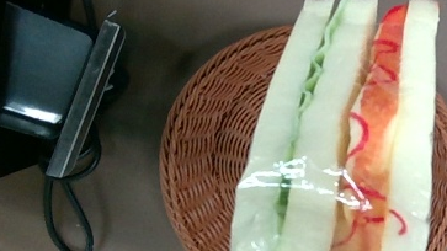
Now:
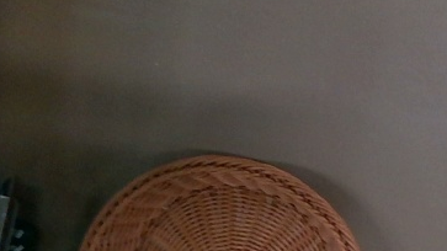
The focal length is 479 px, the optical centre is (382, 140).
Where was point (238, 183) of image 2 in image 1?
hidden
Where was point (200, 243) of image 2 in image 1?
hidden
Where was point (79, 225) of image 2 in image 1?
[168, 77]
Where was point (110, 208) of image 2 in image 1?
[216, 61]
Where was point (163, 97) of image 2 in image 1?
out of view
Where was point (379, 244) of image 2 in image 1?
out of view
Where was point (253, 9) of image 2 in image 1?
out of view
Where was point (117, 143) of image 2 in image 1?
out of view
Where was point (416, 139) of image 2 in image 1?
out of view
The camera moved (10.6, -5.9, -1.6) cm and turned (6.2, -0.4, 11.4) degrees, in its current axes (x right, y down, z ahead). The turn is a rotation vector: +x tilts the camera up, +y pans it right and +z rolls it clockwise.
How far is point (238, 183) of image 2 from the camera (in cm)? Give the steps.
Match in image 1: hidden, so can't triangulate
Estimated depth ≈ 48.5 cm
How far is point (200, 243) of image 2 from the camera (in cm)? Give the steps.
Match in image 1: hidden, so can't triangulate
Estimated depth ≈ 50.0 cm
